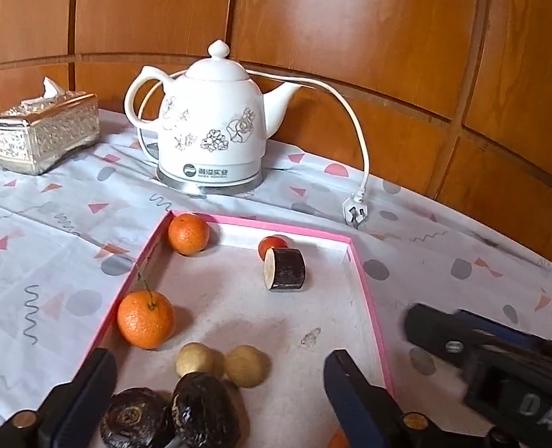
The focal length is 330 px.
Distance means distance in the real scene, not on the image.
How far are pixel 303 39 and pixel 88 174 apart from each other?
1.260 feet

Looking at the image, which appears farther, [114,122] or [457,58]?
[114,122]

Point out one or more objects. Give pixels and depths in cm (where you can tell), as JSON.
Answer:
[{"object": "dark cut cylinder", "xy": [285, 268], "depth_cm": 26.5}, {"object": "shallow pink-edged tray", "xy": [320, 309], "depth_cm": 27.4}, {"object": "stem", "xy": [151, 302], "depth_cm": 19.6}, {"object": "tissue box", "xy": [44, 131], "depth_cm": 39.4}, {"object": "white kettle", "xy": [214, 123], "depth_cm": 37.5}, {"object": "small red fruit", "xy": [271, 244]}]

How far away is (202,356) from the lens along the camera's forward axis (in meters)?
0.185

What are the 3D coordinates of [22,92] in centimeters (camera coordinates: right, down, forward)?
(-63.9, -37.8, 63.4)

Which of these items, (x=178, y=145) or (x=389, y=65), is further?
(x=389, y=65)

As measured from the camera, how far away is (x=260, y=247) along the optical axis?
1.015 ft

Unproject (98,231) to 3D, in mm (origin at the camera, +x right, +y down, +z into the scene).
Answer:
(-184, 4, 311)

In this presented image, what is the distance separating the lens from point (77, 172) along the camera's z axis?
16.52 inches

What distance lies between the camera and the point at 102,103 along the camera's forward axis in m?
0.608

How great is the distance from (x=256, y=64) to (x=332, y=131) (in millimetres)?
164

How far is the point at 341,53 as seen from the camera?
0.457 metres

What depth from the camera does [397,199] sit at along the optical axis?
1.612 feet

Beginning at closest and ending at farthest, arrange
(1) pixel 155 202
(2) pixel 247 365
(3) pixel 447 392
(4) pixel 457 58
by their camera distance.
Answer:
(2) pixel 247 365, (3) pixel 447 392, (1) pixel 155 202, (4) pixel 457 58

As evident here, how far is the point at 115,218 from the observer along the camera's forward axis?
336 mm

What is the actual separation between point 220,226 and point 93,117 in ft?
1.199

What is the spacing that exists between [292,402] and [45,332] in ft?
0.613

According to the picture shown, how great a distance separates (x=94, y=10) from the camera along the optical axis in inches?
19.74
